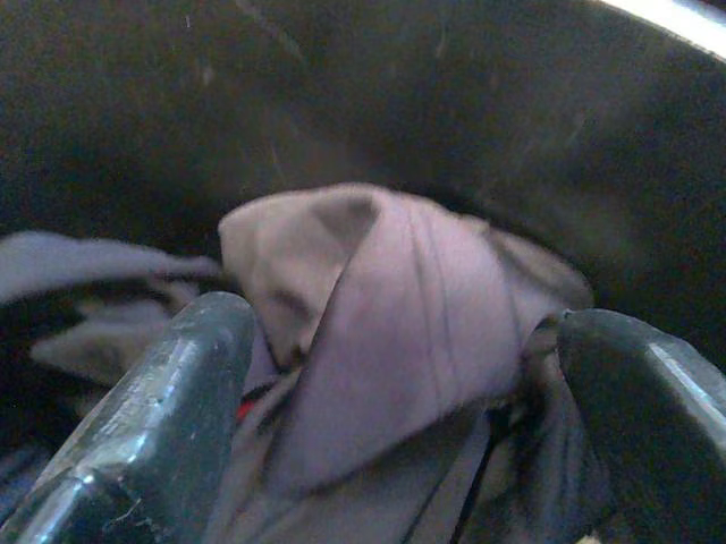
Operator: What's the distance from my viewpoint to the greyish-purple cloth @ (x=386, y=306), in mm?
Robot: 111 millimeters
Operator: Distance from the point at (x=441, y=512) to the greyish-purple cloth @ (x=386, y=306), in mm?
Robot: 51 millimeters
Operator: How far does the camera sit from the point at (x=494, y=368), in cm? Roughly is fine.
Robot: 11 centimeters
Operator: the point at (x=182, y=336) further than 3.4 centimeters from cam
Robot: yes
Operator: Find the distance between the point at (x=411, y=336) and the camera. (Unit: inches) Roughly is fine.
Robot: 4 inches
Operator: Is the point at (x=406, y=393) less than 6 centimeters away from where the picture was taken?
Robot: no
